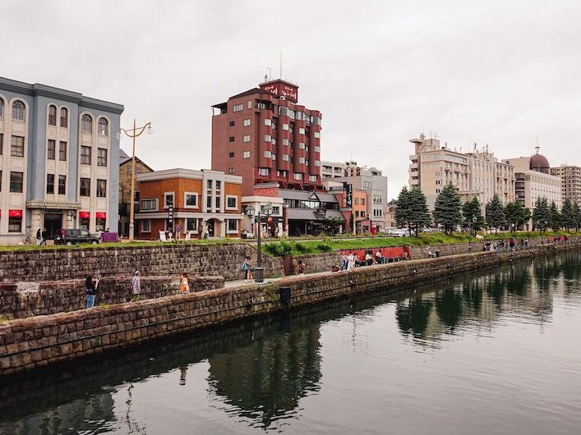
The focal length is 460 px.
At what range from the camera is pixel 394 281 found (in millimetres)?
54717

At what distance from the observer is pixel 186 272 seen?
41904 mm

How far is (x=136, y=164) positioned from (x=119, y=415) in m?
65.3

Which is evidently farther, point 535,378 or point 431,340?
point 431,340

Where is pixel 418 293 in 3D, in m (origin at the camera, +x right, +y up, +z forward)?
(14.47, -8.56, 50.48)

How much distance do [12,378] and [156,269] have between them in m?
18.1

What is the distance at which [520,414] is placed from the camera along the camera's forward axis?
1677 cm

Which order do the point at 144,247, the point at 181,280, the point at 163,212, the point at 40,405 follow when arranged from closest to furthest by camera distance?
the point at 40,405 < the point at 181,280 < the point at 144,247 < the point at 163,212

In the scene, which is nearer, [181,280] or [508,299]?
[181,280]

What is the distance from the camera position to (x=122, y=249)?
3784 cm

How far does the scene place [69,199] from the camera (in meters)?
55.4

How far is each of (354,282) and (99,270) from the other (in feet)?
80.8

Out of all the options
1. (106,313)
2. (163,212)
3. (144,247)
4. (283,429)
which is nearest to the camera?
(283,429)

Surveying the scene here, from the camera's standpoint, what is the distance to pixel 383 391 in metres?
19.9

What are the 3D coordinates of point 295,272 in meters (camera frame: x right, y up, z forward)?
(0.63, -5.90, 48.84)

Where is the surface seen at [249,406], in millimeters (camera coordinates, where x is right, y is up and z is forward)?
(-1621, -7708, 18996)

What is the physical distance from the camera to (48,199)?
53.7m

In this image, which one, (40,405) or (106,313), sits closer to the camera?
(40,405)

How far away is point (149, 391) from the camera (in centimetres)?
2111

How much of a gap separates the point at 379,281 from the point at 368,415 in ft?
117

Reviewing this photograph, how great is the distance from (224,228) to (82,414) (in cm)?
5489

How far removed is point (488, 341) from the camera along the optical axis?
91.5ft

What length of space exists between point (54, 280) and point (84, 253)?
140 inches
